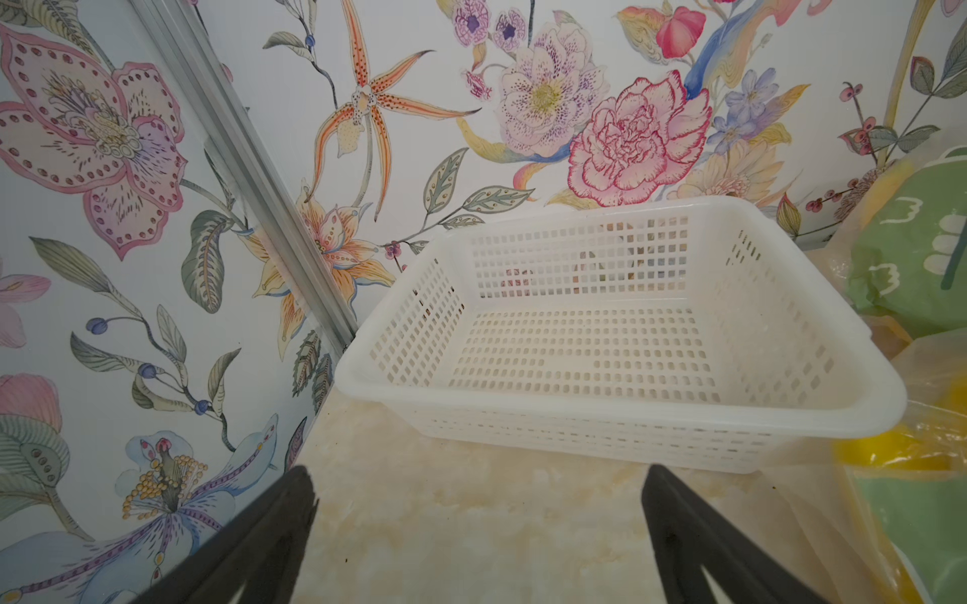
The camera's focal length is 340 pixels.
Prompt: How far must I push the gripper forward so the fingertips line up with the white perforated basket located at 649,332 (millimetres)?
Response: Approximately 244 mm

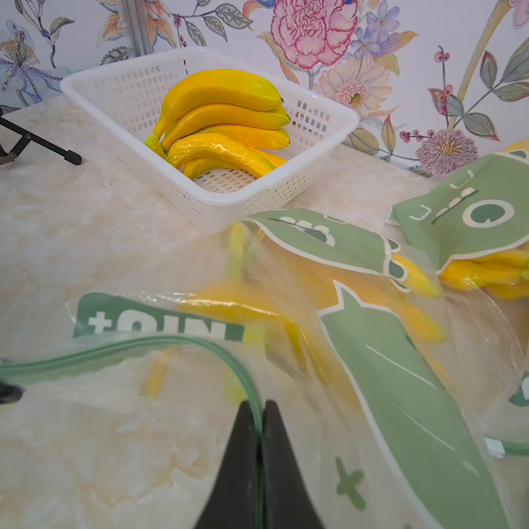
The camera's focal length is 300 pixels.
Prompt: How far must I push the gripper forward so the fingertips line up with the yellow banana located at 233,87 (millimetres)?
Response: Approximately 374 mm

